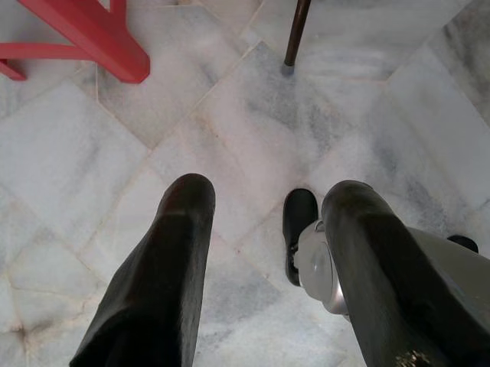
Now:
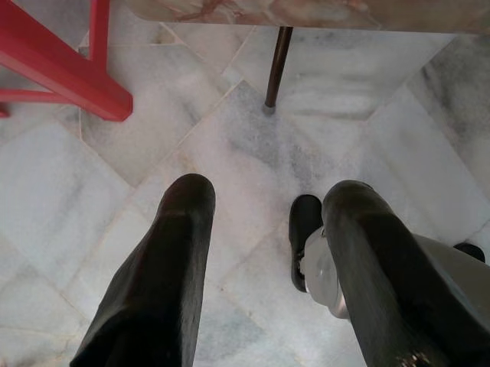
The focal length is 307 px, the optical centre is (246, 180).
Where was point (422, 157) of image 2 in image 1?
[443, 117]
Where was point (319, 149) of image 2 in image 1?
[338, 110]
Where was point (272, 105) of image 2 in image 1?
[292, 65]
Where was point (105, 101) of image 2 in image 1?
[123, 58]
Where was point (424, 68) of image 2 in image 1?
[446, 27]
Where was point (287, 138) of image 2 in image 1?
[306, 98]
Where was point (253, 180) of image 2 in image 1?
[271, 141]
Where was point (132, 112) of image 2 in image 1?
[149, 73]
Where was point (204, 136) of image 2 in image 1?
[221, 97]
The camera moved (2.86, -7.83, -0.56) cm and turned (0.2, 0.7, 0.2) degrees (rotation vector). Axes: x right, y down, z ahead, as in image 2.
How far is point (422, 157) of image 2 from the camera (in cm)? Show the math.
Match in image 1: (443, 117)
Lens distortion: small
With the camera's turn undone = (443, 117) rotated by (-0.2, -0.7, -0.2) degrees = (437, 118)
Parallax in y = 118 - 157 = -39 px
Pixels from centre = 118 - 180 = -62 px
Depth = (focal length · move down - pixels from centre · move ahead) / parallax = (307 · (-7.83) - (-62) · (-0.56)) / (-39) = (-2403.81 - 34.72) / (-39) = -2438.53 / (-39) = 62.5 cm
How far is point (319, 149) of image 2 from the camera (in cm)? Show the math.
Match in image 1: (338, 110)
Lens distortion: small
With the camera's turn undone = (338, 110) rotated by (-0.2, -0.7, -0.2) degrees = (334, 111)
Parallax in y = 111 - 149 = -38 px
Pixels from centre = 111 - 180 = -69 px
Depth = (focal length · move down - pixels from centre · move ahead) / parallax = (307 · (-7.83) - (-69) · (-0.56)) / (-38) = (-2403.81 - 38.64) / (-38) = -2442.45 / (-38) = 64.3 cm
